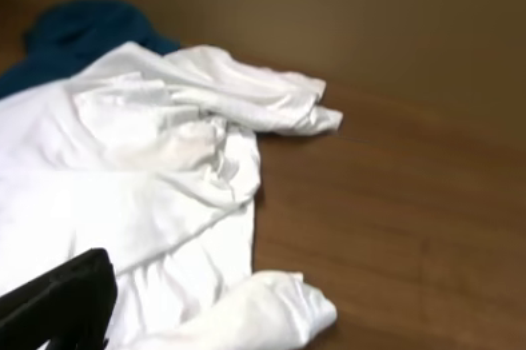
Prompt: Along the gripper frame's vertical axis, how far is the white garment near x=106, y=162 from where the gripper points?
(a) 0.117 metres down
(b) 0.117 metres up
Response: (a) 0.117 metres down

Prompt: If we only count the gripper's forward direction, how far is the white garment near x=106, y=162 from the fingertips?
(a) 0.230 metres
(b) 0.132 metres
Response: (a) 0.230 metres

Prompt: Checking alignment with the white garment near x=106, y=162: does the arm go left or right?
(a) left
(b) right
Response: (a) left

